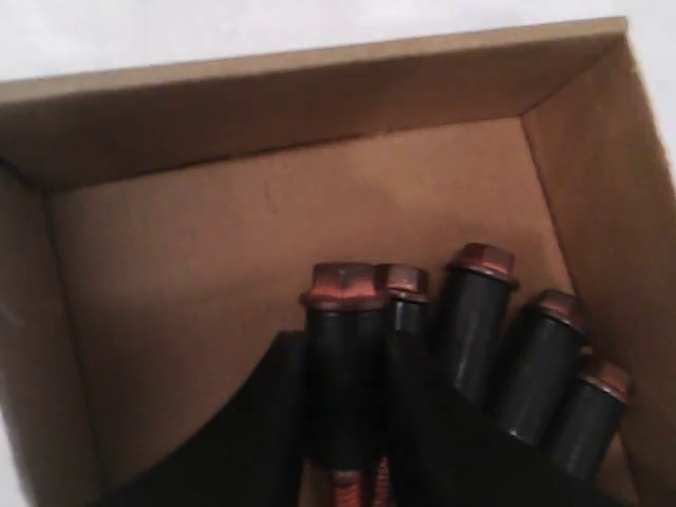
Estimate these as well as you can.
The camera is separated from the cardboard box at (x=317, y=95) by 4.6 in.
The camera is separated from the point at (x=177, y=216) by 5.4 in.
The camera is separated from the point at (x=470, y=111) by 6.1 in.
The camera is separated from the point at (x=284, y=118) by 5.0 in.
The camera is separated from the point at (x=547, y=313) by 5.7 in.
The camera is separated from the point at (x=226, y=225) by 5.5 in.
